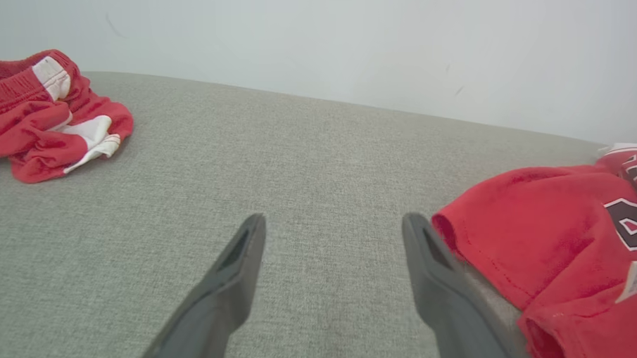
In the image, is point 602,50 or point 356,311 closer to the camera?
point 356,311

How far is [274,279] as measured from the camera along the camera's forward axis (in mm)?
196

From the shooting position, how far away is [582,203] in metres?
0.265

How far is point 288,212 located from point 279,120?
0.150 m

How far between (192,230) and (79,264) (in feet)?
0.211

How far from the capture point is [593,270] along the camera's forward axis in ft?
0.665

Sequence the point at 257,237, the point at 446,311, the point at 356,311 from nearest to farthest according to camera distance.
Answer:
the point at 446,311 < the point at 257,237 < the point at 356,311

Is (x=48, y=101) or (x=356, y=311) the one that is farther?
(x=48, y=101)

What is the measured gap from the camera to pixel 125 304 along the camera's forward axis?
0.175 m

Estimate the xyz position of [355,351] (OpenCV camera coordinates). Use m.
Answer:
(0.019, 0.090, 0.168)

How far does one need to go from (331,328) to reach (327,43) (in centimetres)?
52.4

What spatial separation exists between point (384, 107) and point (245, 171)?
0.433 meters

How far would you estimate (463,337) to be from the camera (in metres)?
0.065

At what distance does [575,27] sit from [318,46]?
1.444 ft

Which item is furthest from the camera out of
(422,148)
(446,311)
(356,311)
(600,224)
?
(422,148)

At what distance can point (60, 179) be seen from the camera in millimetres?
247

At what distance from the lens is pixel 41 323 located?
0.162m

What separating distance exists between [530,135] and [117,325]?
48.4 centimetres

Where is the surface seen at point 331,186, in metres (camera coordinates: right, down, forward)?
(0.011, 0.006, 0.274)

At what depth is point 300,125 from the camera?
0.362 m

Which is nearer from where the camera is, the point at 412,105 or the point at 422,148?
the point at 422,148

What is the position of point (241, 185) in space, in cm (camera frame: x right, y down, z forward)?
(-5.8, 0.5, 26.2)

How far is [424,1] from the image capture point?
568 millimetres
